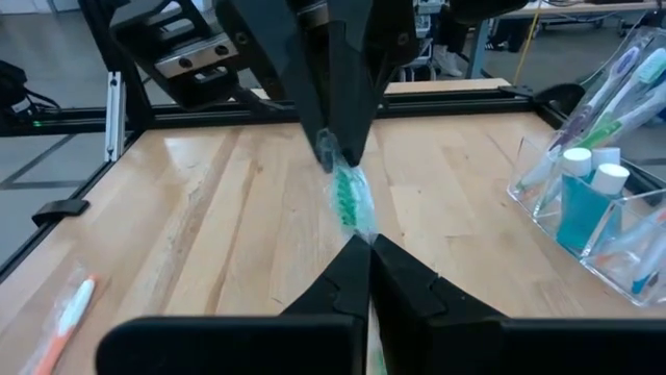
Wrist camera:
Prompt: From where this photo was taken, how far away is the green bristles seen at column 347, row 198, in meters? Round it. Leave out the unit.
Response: 0.11

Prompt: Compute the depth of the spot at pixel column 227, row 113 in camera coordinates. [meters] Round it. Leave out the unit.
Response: 0.62

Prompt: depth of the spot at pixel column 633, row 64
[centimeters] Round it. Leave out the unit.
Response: 32

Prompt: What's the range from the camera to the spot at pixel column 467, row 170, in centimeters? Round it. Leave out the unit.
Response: 47

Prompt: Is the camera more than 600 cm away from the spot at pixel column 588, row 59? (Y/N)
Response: N

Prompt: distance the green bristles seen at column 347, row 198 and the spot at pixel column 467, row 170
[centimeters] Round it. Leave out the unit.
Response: 41

